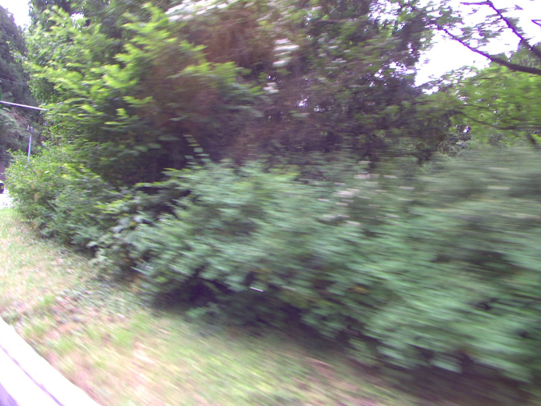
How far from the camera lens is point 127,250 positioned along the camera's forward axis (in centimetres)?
457

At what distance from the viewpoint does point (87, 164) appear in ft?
19.9

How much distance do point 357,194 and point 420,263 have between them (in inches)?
50.4

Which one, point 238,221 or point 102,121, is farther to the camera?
point 102,121

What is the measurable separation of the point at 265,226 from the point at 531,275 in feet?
6.95

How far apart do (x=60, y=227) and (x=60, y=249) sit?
416mm

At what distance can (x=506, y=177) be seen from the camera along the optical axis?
9.16 feet

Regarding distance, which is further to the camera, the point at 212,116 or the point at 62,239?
the point at 62,239

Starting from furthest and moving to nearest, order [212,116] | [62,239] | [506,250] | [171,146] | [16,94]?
[16,94] → [62,239] → [171,146] → [212,116] → [506,250]

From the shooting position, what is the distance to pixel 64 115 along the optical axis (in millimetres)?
5006

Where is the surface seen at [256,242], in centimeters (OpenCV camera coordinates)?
(-13, 37, 323)

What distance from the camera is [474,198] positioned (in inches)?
116

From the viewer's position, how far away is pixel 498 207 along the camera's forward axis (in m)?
2.41

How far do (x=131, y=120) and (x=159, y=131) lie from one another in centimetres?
41

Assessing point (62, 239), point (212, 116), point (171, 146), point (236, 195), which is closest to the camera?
point (236, 195)

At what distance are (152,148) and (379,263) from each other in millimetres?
3306

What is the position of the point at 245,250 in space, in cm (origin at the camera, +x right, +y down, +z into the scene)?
(-25, 45, 326)

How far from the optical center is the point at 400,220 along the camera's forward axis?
111 inches

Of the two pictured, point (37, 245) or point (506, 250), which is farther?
point (37, 245)

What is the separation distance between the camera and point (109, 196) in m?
5.04

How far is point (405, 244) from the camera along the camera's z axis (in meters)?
3.33

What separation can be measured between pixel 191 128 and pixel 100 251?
2510 mm

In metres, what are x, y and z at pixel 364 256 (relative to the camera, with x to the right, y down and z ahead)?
(0.87, 0.48, 3.09)
